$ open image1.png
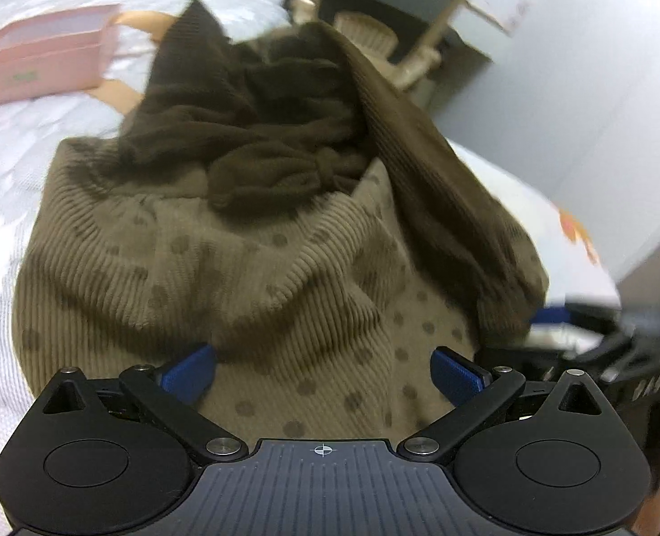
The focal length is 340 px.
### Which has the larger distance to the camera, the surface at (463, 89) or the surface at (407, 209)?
the surface at (463, 89)

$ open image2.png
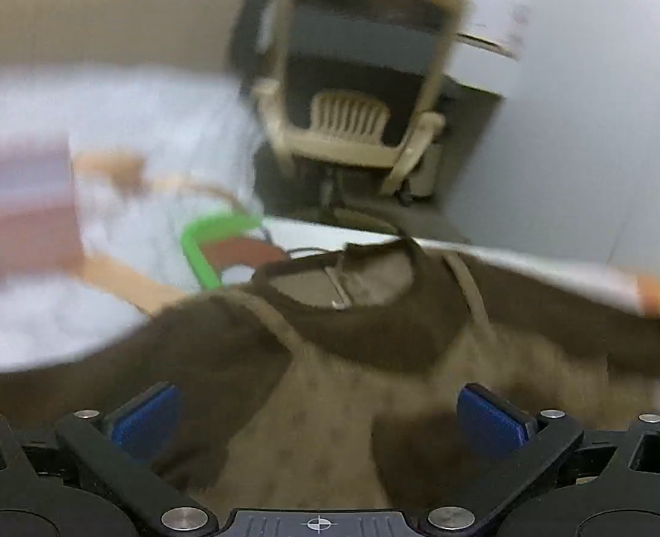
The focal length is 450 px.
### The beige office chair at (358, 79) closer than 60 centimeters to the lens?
no

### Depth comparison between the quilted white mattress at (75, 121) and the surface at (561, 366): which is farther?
the quilted white mattress at (75, 121)

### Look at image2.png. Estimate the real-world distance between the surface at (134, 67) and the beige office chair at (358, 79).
74.4 centimeters

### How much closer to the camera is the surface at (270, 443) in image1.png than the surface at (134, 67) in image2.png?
120.3 centimeters

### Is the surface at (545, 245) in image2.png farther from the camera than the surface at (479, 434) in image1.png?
yes

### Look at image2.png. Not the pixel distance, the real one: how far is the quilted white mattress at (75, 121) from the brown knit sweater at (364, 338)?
78.2 centimeters

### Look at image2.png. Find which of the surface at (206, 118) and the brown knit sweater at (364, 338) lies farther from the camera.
the surface at (206, 118)

